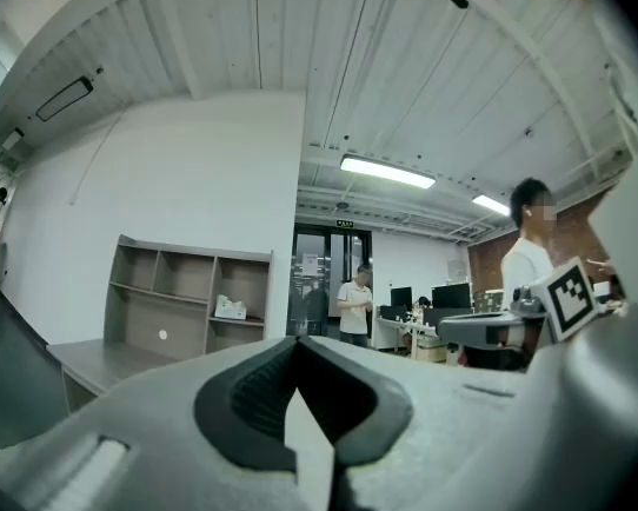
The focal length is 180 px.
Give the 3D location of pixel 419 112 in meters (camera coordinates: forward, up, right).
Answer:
(1.422, 1.446, 1.069)

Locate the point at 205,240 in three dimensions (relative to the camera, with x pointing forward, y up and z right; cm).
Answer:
(83.0, 7.8, -60.1)

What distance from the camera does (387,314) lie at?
3208 mm

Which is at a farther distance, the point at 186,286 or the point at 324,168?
the point at 324,168

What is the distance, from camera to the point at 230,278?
0.820m

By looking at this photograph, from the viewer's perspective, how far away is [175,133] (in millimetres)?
932

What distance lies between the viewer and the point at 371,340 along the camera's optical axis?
11.559 feet

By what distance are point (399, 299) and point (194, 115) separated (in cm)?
379.0

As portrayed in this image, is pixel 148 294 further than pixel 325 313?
No

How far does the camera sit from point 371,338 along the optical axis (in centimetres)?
353.0

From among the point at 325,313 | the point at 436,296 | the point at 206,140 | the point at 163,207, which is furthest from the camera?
the point at 325,313

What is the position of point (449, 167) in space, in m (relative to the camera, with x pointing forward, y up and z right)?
(2.152, 1.242, 1.902)

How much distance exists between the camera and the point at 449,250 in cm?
451.0

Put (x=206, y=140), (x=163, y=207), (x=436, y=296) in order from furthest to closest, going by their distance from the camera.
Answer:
(x=436, y=296), (x=206, y=140), (x=163, y=207)

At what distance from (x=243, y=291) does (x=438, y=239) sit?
5223 mm

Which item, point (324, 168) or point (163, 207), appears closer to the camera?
point (163, 207)

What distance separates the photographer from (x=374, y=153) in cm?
208.1

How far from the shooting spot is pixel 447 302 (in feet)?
6.677

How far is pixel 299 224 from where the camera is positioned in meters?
3.868

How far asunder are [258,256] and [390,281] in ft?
12.122

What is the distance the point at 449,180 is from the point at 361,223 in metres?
1.800

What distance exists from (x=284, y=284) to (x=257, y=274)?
0.145 metres

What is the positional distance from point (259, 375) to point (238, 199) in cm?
102.8
